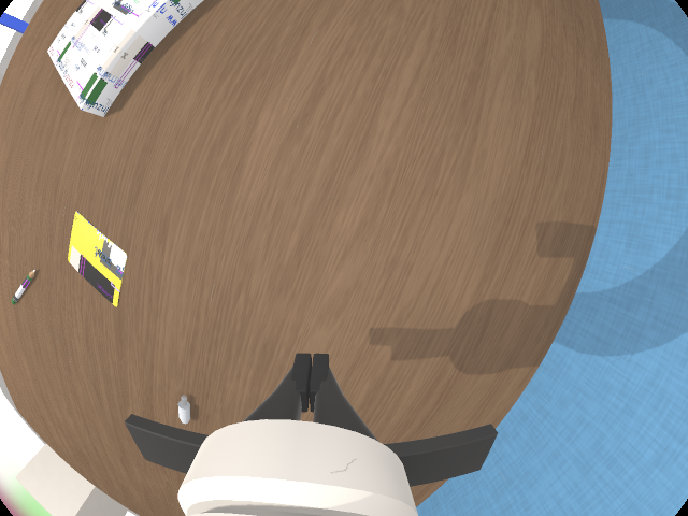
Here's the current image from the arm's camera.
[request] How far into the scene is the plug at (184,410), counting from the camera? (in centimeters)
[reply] Estimated at 17.3 cm.
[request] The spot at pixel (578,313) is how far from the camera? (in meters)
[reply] That's 0.228 m.
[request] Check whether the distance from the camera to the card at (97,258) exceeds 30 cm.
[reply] Nope.
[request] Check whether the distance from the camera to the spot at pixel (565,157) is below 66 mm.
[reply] Nope.
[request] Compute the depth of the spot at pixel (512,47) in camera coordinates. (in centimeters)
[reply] Maybe 13.7 cm.
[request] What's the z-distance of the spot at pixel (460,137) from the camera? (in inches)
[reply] Estimated at 6.0 in.
